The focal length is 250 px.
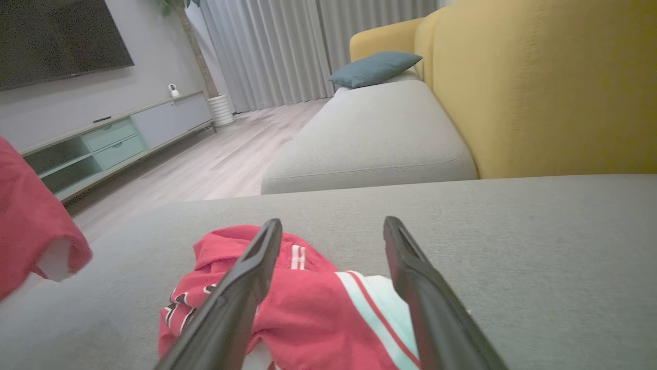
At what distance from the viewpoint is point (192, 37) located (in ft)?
9.724

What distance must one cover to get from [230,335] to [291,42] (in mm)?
4065

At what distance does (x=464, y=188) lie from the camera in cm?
39.0

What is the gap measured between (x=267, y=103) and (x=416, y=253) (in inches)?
169.26

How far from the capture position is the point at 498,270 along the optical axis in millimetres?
243

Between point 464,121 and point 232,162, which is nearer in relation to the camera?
point 464,121

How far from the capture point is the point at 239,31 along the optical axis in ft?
11.367

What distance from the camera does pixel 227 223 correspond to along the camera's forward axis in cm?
43.4

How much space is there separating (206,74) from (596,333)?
153.41 inches

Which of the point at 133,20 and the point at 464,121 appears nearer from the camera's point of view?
the point at 464,121

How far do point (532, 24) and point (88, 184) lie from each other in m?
2.544

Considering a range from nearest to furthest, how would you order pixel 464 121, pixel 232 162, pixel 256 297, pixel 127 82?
pixel 256 297 → pixel 464 121 → pixel 232 162 → pixel 127 82

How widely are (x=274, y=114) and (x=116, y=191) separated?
2060 mm

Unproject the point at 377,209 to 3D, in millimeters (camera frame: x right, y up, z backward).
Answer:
(71, -6, -372)

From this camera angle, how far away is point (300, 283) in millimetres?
187

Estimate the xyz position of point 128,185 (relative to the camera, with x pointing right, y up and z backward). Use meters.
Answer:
(-1.655, 0.163, -2.041)

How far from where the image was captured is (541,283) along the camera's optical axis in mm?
222

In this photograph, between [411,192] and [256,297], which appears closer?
[256,297]

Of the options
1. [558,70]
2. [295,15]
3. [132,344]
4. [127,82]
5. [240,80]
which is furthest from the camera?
[240,80]

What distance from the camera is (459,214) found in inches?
12.79

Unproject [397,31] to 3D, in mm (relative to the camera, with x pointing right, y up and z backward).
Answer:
(654, 1661, -2376)

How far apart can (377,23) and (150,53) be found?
2.657 m

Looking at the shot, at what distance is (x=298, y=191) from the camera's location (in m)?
0.665
